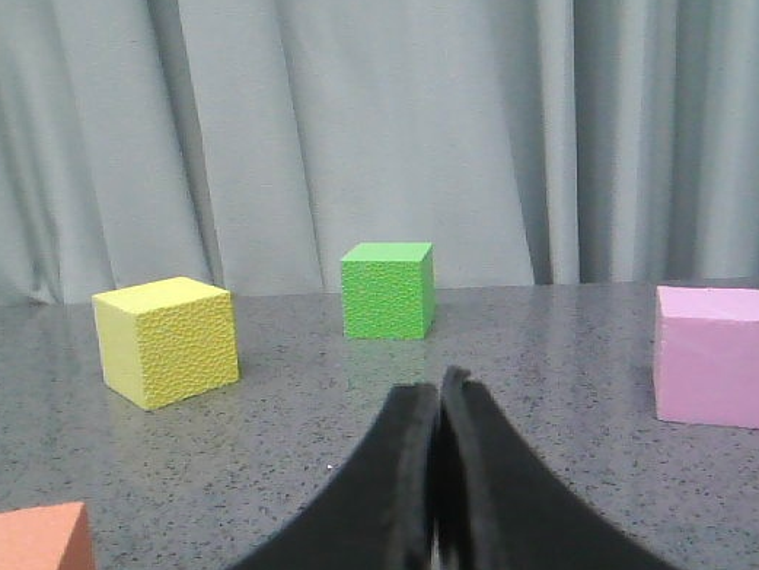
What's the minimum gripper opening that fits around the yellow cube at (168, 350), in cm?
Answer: 8.1cm
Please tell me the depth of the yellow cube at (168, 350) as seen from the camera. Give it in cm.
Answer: 42.1cm
